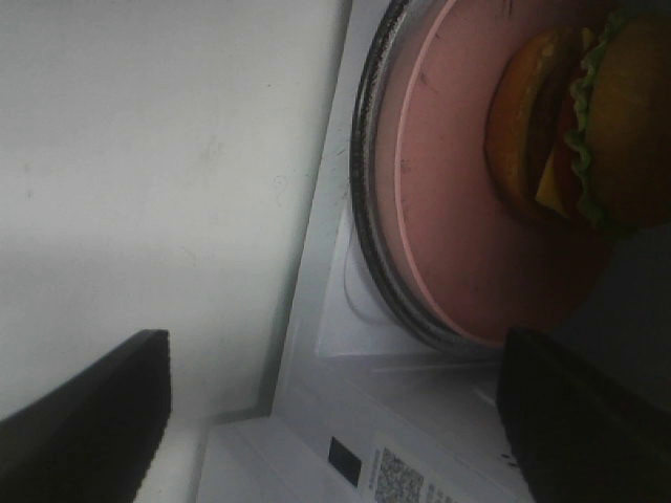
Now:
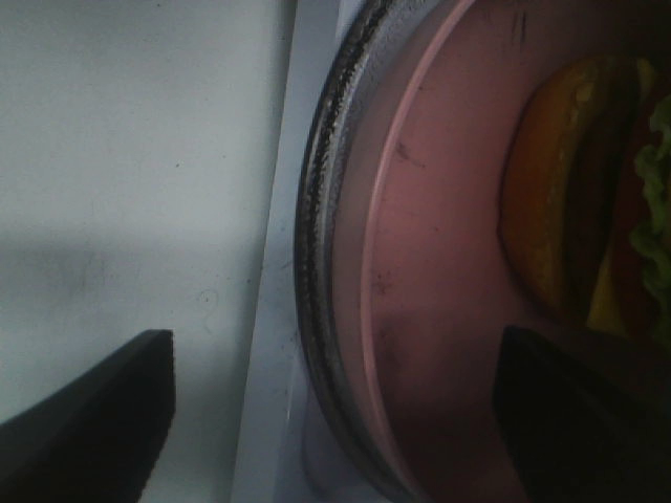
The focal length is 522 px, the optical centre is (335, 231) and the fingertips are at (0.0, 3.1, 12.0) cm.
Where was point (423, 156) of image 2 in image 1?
[436, 85]
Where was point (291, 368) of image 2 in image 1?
[341, 215]
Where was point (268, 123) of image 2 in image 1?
[330, 61]
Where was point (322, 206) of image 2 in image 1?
[370, 109]
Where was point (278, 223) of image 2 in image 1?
[335, 127]
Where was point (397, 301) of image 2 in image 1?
[414, 179]
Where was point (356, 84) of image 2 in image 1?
[397, 31]
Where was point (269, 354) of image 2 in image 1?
[325, 212]
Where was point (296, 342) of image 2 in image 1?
[346, 198]
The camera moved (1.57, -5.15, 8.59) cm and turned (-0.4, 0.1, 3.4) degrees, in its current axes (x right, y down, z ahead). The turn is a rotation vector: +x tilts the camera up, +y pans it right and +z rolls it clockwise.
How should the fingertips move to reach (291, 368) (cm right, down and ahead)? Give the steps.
Same point in image 1: (341, 215)
Lens distortion: small
Without the rotation = (341, 215) rotated by (0.4, -0.1, -3.4) degrees = (339, 211)
Parallax in y = 211 - 368 = -157 px
Pixels from centre = 211 - 231 = -20 px
Depth = (focal length * move down - pixels from centre * move ahead) / parallax = (522 * (-5.15) - (-20) * 8.59) / (-157) = (-2688.3 - (-171.8)) / (-157) = -2516.5 / (-157) = 16.0 cm
Right of the camera = (x - centre x) * depth / focal length = (291 - 335) * 16.0 / 522 = -1.3 cm
Down from the camera = (y - centre y) * depth / focal length = (368 - 231) * 16.0 / 522 = 4.2 cm
Offset = (right, down, depth) - fingertips = (-1.3, 4.2, 16.0) - (0.0, 3.1, 12.0) = (-1.3, 1.1, 4.0) cm
Between the fingers? no
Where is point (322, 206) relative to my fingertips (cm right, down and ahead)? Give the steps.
Same point in image 1: (370, 109)
Lens distortion: small
Without the rotation = (370, 109) rotated by (0.4, -0.1, -3.4) degrees = (362, 103)
Parallax in y = 103 - 206 = -103 px
Pixels from centre = 103 - 231 = -128 px
Depth = (focal length * move down - pixels from centre * move ahead) / parallax = (522 * (-5.15) - (-128) * 8.59) / (-103) = (-2688.3 - (-1099.52)) / (-103) = -1588.78 / (-103) = 15.4 cm
Right of the camera = (x - centre x) * depth / focal length = (322 - 335) * 15.4 / 522 = -0.4 cm
Down from the camera = (y - centre y) * depth / focal length = (206 - 231) * 15.4 / 522 = -0.7 cm
Offset = (right, down, depth) - fingertips = (-0.4, -0.7, 15.4) - (0.0, 3.1, 12.0) = (-0.4, -3.8, 3.4) cm
Between the fingers? no
